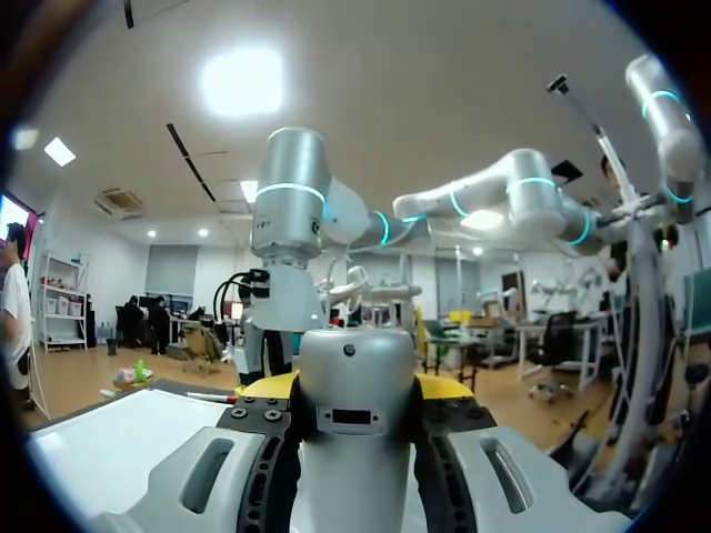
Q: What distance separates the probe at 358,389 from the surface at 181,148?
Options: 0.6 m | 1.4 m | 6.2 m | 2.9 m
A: 2.9 m
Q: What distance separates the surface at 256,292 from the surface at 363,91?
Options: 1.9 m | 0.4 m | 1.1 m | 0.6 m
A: 1.9 m
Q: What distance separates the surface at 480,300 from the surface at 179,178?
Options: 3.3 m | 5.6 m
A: 5.6 m
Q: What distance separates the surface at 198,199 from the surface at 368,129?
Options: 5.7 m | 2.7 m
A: 2.7 m
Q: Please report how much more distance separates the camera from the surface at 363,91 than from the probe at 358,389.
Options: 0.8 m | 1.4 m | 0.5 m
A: 1.4 m
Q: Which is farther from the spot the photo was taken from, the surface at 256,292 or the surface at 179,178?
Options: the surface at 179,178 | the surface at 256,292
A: the surface at 179,178
